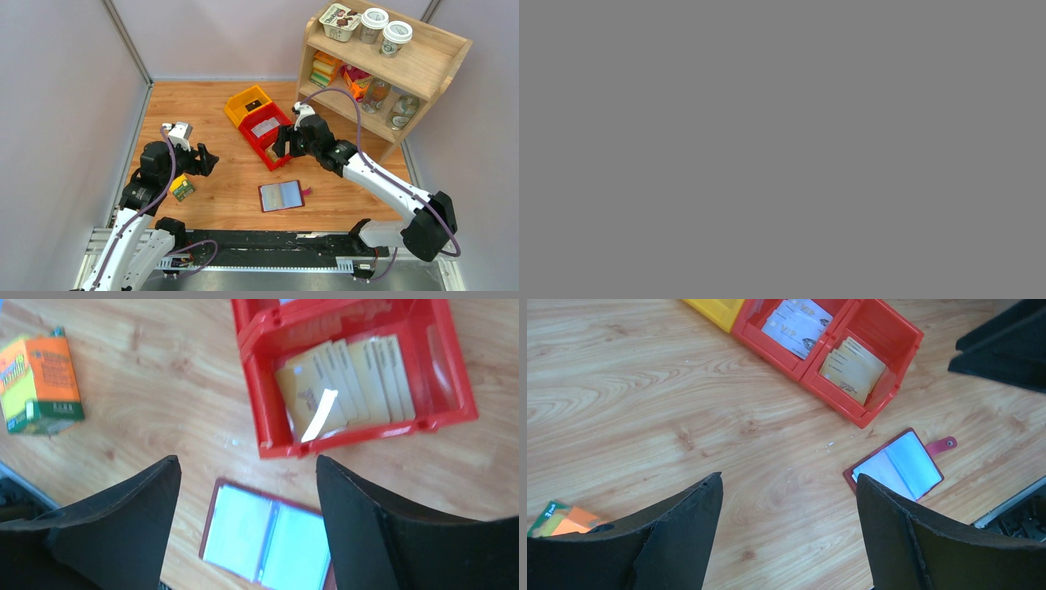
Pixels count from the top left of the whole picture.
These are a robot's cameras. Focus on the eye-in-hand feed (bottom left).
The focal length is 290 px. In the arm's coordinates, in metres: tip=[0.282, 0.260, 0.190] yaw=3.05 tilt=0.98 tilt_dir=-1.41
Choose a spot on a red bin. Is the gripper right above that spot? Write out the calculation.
Red bin: at (367, 432)
Spot straight below the gripper: (286, 456)
Offset right in the picture ~ 0.068 m
Offset up in the picture ~ 0.019 m
Picture right, in the arm's axes = (cos(yaw), sin(yaw)) = (cos(3.05), sin(3.05)) = (-0.996, 0.091)
Picture up, in the arm's axes = (-sin(yaw), cos(yaw)) = (-0.091, -0.996)
Move = offset right * picture right + offset up * picture up = 0.068 * (-0.996, 0.091) + 0.019 * (-0.091, -0.996) = (-0.069, -0.013) m
Target = tip + move = (0.282, 0.260) + (-0.069, -0.013) = (0.213, 0.247) m
Distance to move = sqrt((-0.069)**2 + (-0.013)**2) = 0.070 m
Lined up (within 0.02 m)? 0.070 >= 0.02, so no
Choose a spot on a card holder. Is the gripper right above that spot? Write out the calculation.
Card holder: at (267, 537)
Spot straight below the gripper: (286, 456)
Offset right in the picture ~ -0.035 m
Offset up in the picture ~ -0.092 m
Picture right, in the arm's axes = (cos(yaw), sin(yaw)) = (cos(3.05), sin(3.05)) = (-0.996, 0.091)
Picture up, in the arm's axes = (-sin(yaw), cos(yaw)) = (-0.091, -0.996)
Move = offset right * picture right + offset up * picture up = -0.035 * (-0.996, 0.091) + (-0.092) * (-0.091, -0.996) = (0.043, 0.088) m
Target = tip + move = (0.282, 0.260) + (0.043, 0.088) = (0.325, 0.348) m
Distance to move = sqrt(0.043**2 + 0.088**2) = 0.098 m
Lined up (within 0.02 m)? 0.098 >= 0.02, so no
